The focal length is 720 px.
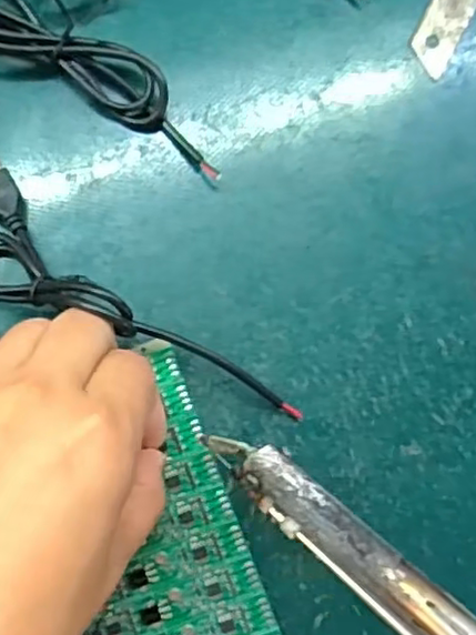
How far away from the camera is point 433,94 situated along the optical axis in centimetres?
29.3

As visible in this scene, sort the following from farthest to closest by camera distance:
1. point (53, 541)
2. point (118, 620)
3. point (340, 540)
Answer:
point (118, 620), point (340, 540), point (53, 541)

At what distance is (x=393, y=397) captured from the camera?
274 millimetres

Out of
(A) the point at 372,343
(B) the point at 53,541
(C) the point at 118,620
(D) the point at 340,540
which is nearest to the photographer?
(B) the point at 53,541

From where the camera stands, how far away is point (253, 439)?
267 mm

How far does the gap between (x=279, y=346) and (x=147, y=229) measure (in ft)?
0.22

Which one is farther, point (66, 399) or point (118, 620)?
point (118, 620)

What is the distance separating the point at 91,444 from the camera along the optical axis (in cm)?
18.6

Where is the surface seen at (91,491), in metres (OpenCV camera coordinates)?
(-0.038, 0.045, 0.183)

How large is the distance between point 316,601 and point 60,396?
12.8 centimetres

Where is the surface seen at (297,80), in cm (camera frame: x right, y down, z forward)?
(2.3, -9.2, 28.9)

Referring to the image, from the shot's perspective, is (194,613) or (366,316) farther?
(366,316)

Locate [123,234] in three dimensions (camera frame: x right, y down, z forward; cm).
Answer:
(-4.3, -3.1, 27.2)

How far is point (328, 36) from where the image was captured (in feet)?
0.96

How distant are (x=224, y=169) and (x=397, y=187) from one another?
0.221ft

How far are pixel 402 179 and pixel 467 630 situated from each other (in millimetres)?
167

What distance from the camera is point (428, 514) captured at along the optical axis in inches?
10.57

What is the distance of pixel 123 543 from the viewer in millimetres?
212

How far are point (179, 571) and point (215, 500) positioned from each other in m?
0.03

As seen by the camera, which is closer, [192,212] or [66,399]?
[66,399]

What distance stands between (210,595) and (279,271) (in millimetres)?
122

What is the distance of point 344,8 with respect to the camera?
294 mm

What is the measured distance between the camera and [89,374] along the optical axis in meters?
0.21
